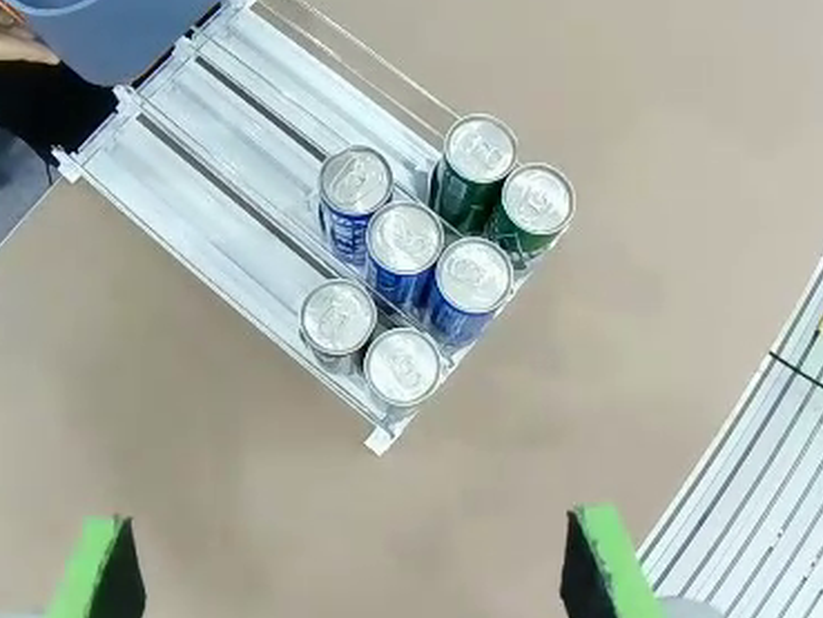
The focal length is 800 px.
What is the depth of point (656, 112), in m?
0.710
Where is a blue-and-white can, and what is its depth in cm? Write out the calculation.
Position in the image: (407, 235)
Opposite edges: (369, 255), (438, 255)
Apparent size = 438 - 369 = 69 px
Actual size: about 4.6 cm
Distance from the camera = focal length * actual size / apparent size = 800 * 4.6 / 69 = 53.3 cm
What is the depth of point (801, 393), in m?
0.783
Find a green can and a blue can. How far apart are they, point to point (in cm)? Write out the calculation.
Green can: at (531, 219), depth: about 53.4 cm
Blue can: at (357, 181), depth: about 54.3 cm
Offset across the image: about 12.0 cm
Depth offset = 54.3 - 53.4 = 0.9 cm
Straight-line distance = sqrt(offset across the image^2 + depth offset^2) = sqrt(12.0^2 + 0.9^2) = 12.0 cm
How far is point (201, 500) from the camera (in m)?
0.628
